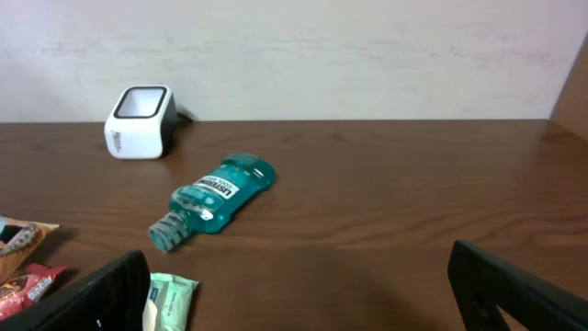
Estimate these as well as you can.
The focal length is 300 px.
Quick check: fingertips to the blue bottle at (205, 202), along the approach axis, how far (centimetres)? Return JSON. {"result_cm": 21.3}
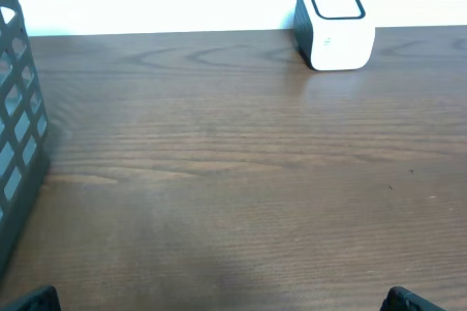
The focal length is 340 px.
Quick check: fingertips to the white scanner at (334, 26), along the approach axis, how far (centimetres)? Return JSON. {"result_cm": 40.5}
